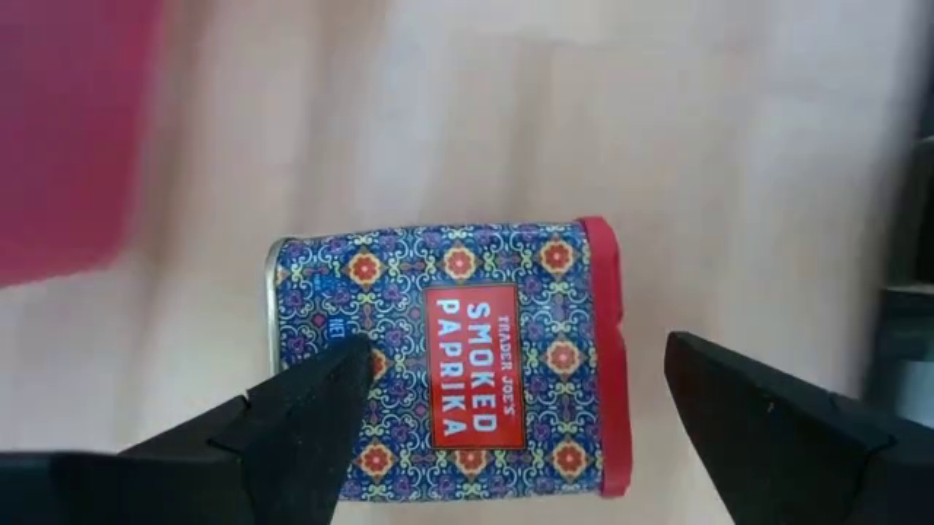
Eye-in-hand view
The blue patterned tin at x=454, y=350 left of the gripper? Reply YES or NO.
YES
